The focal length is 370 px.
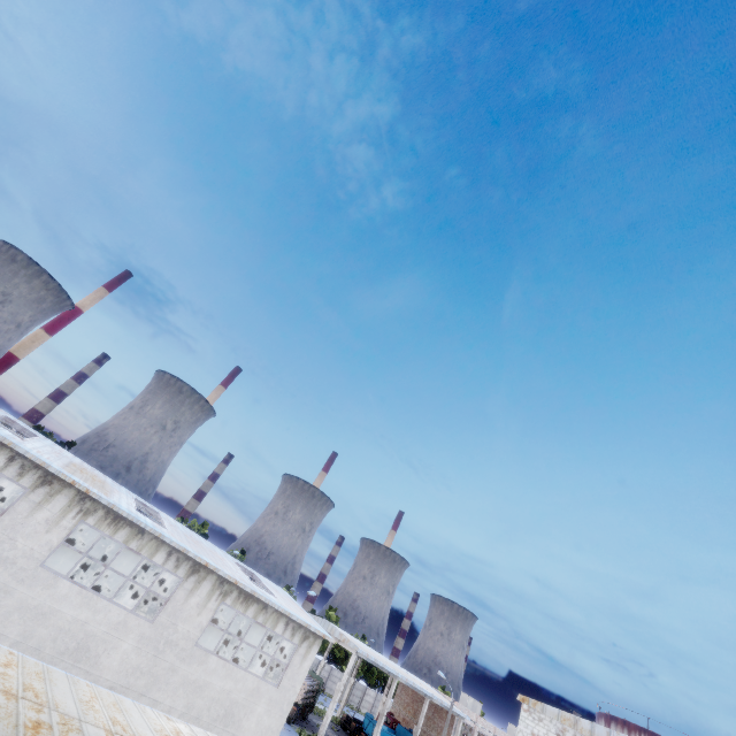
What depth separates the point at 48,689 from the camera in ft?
23.7

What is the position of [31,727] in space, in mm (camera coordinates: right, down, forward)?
(-5052, 5398, 5527)

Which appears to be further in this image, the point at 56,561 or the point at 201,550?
the point at 56,561

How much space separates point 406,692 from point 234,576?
50923 millimetres

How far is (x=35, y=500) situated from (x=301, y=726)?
38.6 meters

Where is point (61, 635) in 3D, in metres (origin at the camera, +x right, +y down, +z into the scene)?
(-12.88, 11.23, 15.46)

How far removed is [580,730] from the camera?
80.3 feet

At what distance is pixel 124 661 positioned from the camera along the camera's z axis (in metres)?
16.5

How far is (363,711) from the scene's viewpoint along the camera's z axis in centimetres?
6600

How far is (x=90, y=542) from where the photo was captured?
28875 mm

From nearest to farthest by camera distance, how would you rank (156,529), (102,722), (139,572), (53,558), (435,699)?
(102,722) → (156,529) → (53,558) → (139,572) → (435,699)

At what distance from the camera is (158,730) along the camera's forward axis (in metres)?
8.20

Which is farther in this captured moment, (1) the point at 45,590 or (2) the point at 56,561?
(2) the point at 56,561

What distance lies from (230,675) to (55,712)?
15902 mm

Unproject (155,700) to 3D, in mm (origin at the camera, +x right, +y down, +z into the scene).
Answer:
(-9729, 15267, 16875)

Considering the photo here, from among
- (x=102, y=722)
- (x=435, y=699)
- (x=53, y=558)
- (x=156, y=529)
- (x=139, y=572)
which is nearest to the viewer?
(x=102, y=722)

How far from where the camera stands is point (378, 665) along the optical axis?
40.5 meters

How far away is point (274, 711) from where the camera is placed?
1977 centimetres

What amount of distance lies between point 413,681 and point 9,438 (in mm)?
48365

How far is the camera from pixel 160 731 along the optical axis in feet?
26.9

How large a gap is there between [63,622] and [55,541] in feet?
11.1

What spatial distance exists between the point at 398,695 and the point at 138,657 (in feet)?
175

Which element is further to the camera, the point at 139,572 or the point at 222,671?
the point at 139,572
